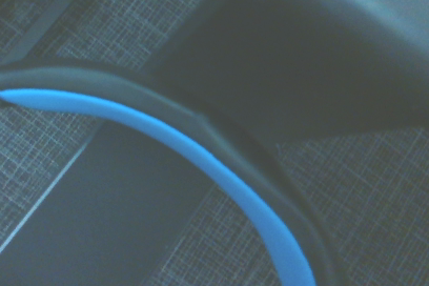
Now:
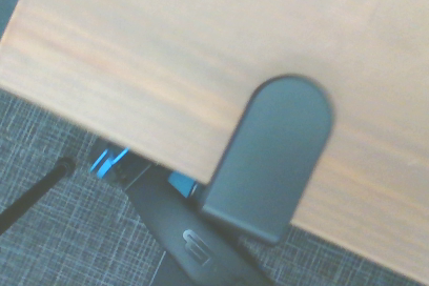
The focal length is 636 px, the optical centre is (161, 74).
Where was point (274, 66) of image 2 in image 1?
out of view
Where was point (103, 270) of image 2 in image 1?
out of view
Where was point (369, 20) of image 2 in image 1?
out of view
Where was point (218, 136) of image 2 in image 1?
out of view
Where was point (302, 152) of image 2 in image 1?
out of view
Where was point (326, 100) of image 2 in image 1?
out of view
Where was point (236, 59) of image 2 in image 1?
out of view
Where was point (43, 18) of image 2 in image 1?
out of view
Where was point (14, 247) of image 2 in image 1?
out of view
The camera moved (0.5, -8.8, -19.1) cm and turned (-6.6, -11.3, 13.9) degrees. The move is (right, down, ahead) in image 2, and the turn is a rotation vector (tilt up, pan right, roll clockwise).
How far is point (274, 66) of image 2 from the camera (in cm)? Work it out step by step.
Same point in image 1: out of view, so can't triangulate
Estimated depth ≈ 28.2 cm
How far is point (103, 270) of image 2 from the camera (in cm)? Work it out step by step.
Same point in image 1: out of view, so can't triangulate
Estimated depth ≈ 102.8 cm
